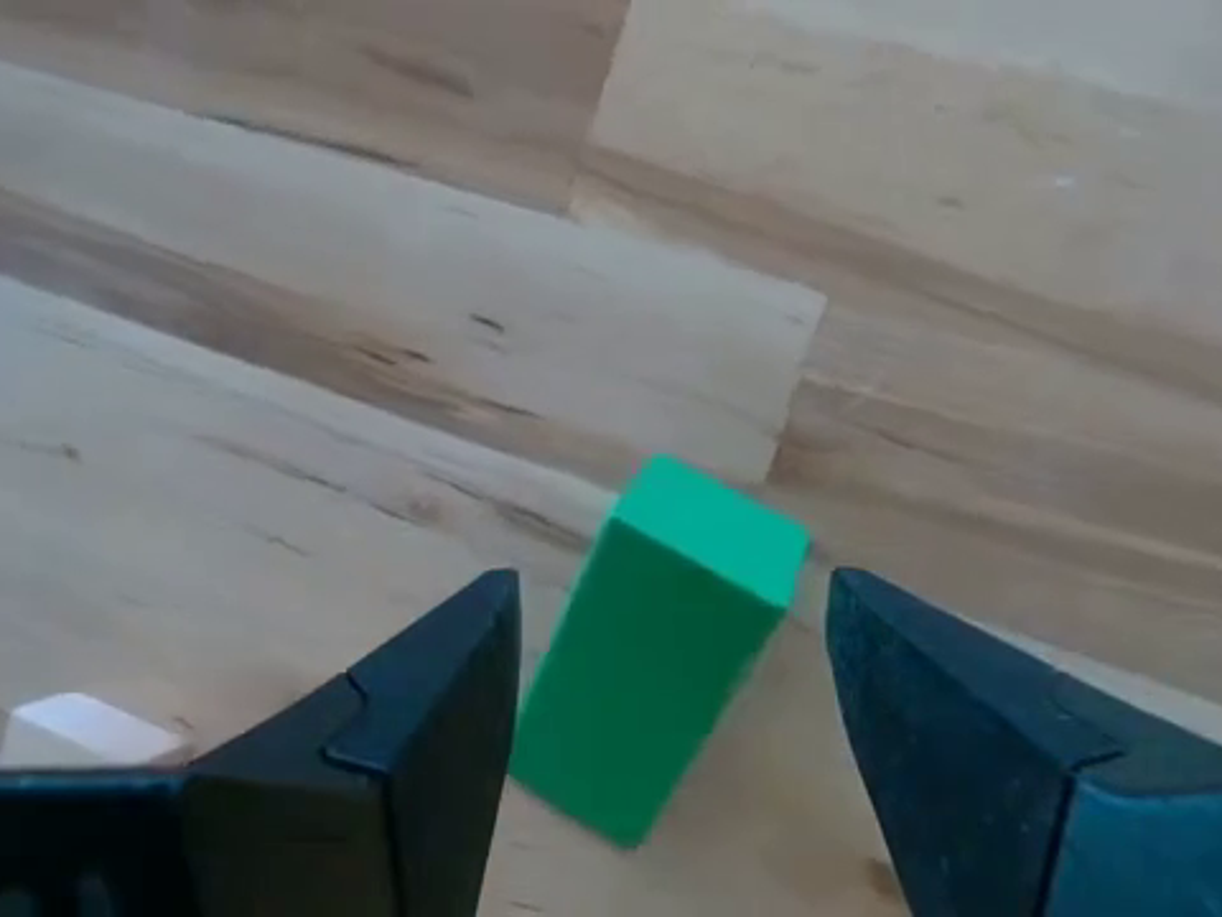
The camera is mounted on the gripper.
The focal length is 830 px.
How long is the green block?
A. 1.4 inches
B. 2.6 inches
-> B. 2.6 inches
For a two-finger grasp, how wide is the green block?
A. 0.6 inches
B. 1.2 inches
C. 0.1 inches
D. 0.3 inches
-> B. 1.2 inches
Compute the depth of the green block in camera coordinates.
A. 3.1 inches
B. 5.1 inches
C. 1.1 inches
D. 1.8 inches
-> B. 5.1 inches
